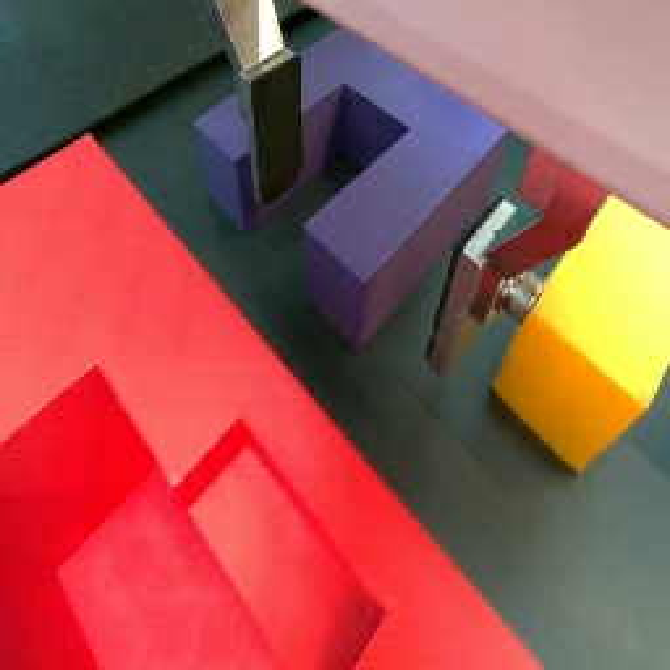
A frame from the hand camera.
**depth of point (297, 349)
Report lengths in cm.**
It's roughly 16 cm from the lens.

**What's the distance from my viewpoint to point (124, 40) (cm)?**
22 cm.

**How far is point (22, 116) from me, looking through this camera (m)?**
Around 0.20 m.

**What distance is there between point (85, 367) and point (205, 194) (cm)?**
About 12 cm.

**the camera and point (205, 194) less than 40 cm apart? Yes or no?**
Yes.

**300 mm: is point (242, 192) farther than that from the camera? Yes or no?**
No.

